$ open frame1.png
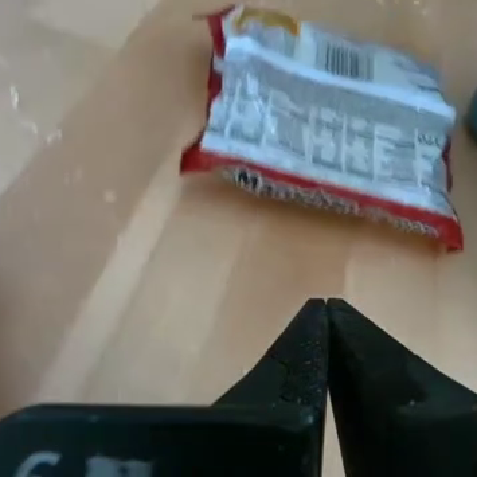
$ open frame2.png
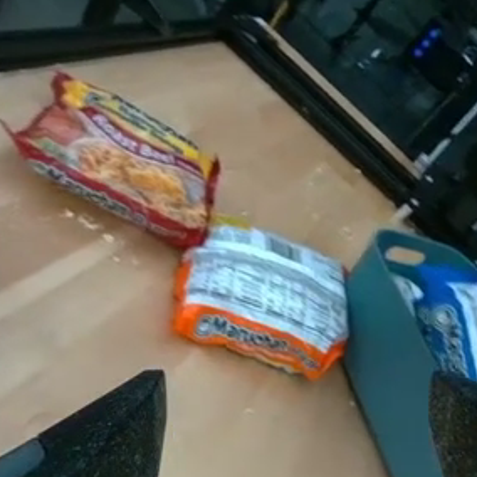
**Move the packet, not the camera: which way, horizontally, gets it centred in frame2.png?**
right

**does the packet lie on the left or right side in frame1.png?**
right

